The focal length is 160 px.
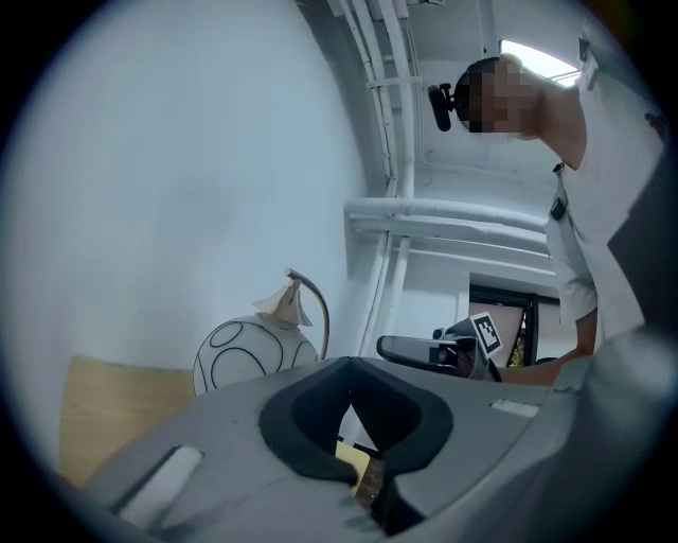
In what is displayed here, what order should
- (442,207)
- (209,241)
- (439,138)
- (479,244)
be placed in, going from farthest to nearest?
(439,138)
(479,244)
(442,207)
(209,241)

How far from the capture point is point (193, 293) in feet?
1.341

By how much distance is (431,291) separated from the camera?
1.332 meters

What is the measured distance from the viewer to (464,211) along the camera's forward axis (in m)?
0.966

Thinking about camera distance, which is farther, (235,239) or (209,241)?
(235,239)

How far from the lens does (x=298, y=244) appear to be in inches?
33.97

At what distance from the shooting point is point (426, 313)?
4.182ft

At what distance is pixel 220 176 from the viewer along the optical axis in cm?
41.8

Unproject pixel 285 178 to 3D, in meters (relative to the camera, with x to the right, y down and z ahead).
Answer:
(-0.266, -0.450, 0.686)

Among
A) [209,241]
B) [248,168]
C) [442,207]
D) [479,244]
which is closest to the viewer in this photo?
[209,241]

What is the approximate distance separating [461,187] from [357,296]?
1.804 m

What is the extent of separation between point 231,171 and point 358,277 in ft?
4.473

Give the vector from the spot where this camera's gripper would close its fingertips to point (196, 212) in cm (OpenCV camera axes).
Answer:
(-45.4, -23.7, 26.9)

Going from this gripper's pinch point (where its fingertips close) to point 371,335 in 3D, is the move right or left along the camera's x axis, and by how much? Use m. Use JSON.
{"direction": "right", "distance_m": 0.222}

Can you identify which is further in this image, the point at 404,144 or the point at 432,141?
the point at 432,141

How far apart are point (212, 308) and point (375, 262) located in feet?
3.915

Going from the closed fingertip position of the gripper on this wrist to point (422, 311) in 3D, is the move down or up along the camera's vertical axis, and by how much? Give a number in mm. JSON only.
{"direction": "down", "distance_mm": 293}

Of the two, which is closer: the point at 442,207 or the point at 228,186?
the point at 228,186

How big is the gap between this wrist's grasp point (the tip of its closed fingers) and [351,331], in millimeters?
1394

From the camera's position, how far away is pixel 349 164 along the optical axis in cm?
124.4

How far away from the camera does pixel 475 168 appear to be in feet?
5.153

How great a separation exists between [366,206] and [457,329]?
1.220 metres

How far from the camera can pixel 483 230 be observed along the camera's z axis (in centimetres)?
104.3

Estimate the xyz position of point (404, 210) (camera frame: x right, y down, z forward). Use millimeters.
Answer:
(488, -473, 1141)

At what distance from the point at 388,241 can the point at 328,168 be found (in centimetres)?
79.5

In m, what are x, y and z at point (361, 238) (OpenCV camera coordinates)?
(0.234, -0.374, 1.741)

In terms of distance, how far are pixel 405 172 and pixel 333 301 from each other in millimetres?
1386
